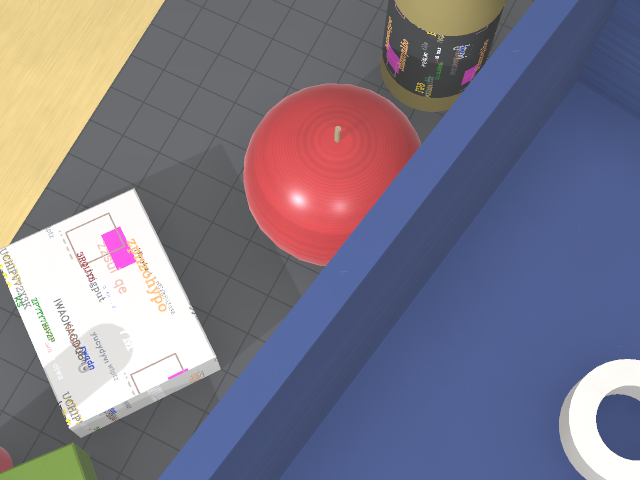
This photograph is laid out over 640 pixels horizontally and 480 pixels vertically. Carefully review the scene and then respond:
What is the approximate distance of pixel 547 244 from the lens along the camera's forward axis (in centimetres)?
49.8

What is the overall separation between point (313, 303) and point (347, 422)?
168 millimetres

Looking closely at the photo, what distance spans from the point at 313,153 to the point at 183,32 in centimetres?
14.0

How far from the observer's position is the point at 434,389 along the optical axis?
0.47 meters

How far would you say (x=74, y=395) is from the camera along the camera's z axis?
17.64 inches

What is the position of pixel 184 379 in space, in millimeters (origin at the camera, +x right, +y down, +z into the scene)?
(-59, 61, 464)

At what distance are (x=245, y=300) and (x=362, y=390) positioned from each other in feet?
0.22

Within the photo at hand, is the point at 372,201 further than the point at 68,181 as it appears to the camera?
No

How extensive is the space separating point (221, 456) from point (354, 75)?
10.85 inches

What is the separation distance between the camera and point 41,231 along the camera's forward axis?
47.2 centimetres

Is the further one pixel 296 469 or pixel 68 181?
pixel 68 181

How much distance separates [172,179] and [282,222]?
88mm

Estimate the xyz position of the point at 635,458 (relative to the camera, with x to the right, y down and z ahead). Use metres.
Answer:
(0.138, 0.095, 0.465)

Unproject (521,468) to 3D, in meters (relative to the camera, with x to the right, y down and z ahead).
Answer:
(0.088, 0.099, 0.463)

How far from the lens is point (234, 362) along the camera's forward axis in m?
0.48

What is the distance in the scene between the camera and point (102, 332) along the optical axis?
0.46 meters

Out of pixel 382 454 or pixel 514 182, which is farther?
pixel 514 182

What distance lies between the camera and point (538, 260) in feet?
1.62

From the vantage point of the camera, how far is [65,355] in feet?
1.49

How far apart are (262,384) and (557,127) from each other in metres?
0.27

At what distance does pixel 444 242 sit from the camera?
45.2 centimetres
